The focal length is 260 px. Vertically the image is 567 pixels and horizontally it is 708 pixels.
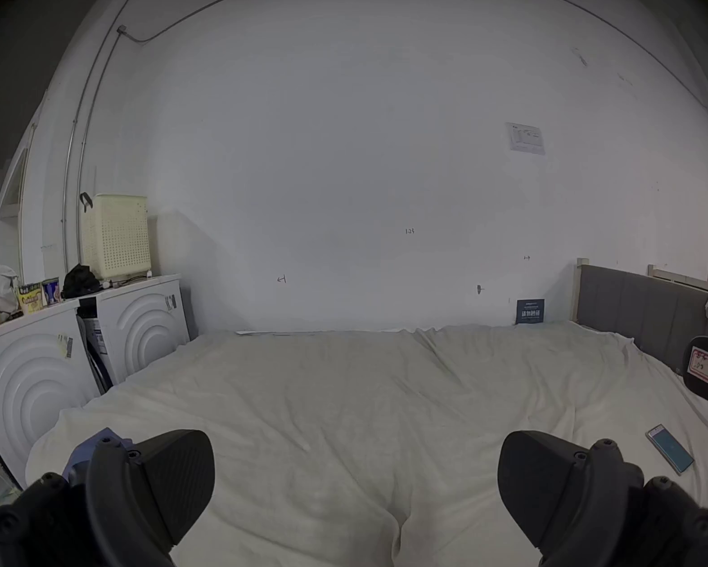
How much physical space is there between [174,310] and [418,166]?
4.710 feet

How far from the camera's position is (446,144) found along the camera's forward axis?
108.4cm

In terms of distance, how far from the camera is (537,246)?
1093 mm

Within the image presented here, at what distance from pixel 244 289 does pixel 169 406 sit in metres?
0.829

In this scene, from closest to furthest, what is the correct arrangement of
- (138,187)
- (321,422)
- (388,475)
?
(388,475)
(321,422)
(138,187)

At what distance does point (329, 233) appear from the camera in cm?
121.2

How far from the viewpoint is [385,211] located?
3.830 ft

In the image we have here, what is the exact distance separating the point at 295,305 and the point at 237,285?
1.163 feet

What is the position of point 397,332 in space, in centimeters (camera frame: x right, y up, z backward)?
(19.2, -21.4, -110.0)

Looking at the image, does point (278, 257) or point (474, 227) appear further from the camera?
point (278, 257)

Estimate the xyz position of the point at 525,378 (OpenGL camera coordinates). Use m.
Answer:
(0.503, -0.265, -0.605)

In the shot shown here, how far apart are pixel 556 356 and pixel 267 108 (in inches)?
68.99

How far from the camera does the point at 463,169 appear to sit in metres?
1.093

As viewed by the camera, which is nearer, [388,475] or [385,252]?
[388,475]

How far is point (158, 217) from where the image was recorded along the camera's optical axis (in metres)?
1.321

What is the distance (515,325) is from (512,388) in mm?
632

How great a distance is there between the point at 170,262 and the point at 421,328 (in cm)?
153.4

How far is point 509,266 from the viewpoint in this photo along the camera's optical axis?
112.5 cm

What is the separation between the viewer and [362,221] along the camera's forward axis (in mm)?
1187

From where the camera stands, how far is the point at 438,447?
0.414m

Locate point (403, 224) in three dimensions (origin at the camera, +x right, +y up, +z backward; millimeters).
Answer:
(229, 275, -1165)

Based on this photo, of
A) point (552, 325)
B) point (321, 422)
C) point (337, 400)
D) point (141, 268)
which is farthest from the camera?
point (141, 268)

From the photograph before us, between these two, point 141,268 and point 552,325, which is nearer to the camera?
point 552,325
